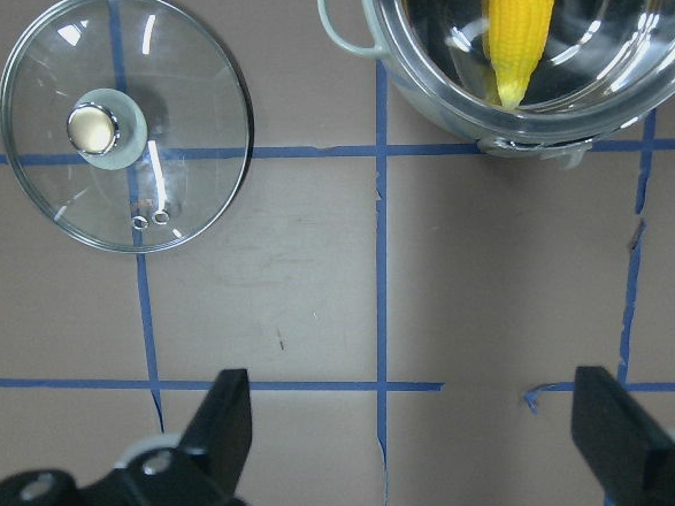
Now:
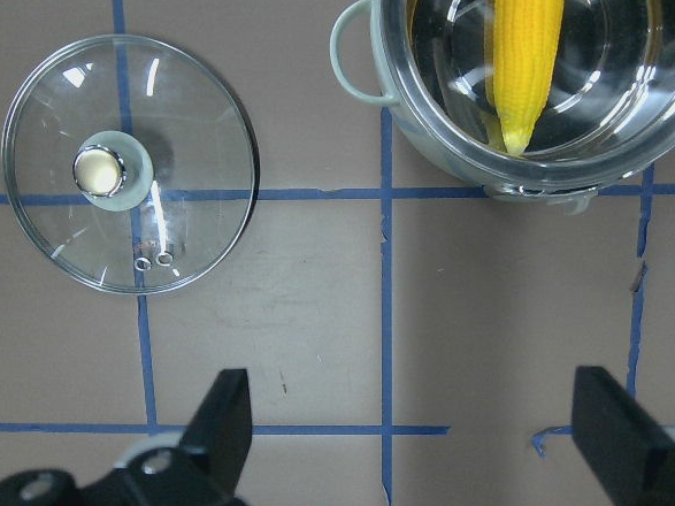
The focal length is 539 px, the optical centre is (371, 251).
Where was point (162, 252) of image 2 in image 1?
[159, 211]
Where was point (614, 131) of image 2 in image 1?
[613, 83]
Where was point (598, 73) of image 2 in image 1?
[598, 22]
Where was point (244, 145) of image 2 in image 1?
[238, 102]
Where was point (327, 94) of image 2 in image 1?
[320, 49]
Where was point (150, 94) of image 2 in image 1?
[144, 52]
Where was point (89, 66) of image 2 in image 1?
[84, 23]
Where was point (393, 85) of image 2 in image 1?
[382, 35]
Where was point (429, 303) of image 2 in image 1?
[425, 261]
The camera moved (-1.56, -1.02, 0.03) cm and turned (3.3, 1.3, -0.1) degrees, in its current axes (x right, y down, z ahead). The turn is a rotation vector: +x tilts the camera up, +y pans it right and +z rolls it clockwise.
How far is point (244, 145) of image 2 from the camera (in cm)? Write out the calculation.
Same point in image 1: (238, 102)
Lens distortion: small
Corrected for the turn = (238, 102) rotated by (-3.3, -1.3, 0.1) degrees = (227, 134)
Disparity in x = 227 - 244 = -17 px
Pixels from centre = 227 - 371 = -144 px
Depth = (focal length · move right - pixels from centre · move ahead) / disparity = (539 · (-1.56) - (-144) · 0.03) / (-17) = (-840.84 - (-4.32)) / (-17) = -836.52 / (-17) = 49.2 cm
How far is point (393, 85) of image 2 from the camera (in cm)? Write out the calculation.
Same point in image 1: (382, 35)
Lens distortion: small
Corrected for the turn = (382, 35) rotated by (-3.3, -1.3, 0.1) degrees = (370, 70)
Disparity in x = 370 - 393 = -23 px
Pixels from centre = 370 - 371 = -1 px
Depth = (focal length · move right - pixels from centre · move ahead) / disparity = (539 · (-1.56) - (-1) · 0.03) / (-23) = (-840.84 - (-0.03)) / (-23) = -840.81 / (-23) = 36.6 cm
